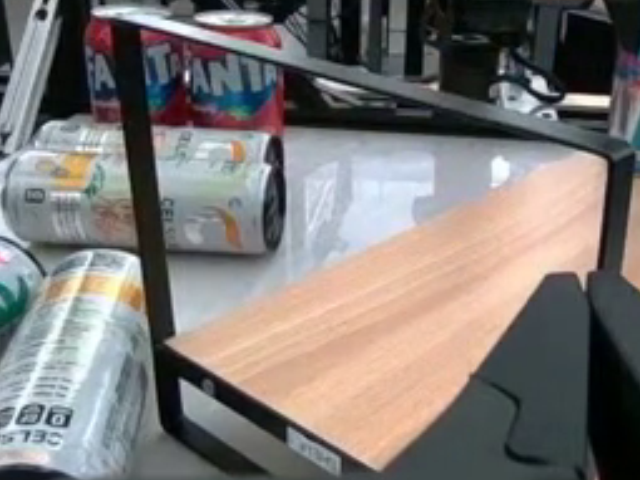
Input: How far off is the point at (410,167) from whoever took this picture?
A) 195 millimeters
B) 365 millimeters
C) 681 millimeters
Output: C
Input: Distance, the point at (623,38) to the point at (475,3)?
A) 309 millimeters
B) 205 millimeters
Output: B
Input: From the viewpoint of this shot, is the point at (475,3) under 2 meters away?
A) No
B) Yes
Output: B
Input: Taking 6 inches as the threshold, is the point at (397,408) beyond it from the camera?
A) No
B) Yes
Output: B
